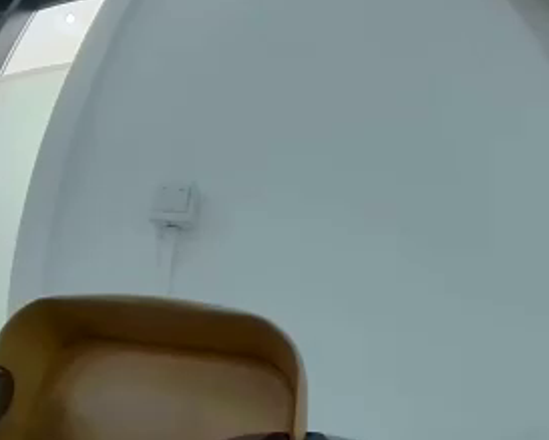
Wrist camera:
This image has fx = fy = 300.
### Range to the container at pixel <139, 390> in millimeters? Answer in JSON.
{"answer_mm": 127}

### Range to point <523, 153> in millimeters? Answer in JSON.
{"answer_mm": 650}

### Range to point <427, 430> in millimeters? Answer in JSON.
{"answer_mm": 468}

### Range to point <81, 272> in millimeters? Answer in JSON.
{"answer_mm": 582}

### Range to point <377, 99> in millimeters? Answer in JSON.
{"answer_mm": 685}

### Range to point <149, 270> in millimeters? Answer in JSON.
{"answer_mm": 583}

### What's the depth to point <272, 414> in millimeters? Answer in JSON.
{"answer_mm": 118}

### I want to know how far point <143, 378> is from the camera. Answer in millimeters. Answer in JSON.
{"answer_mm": 130}

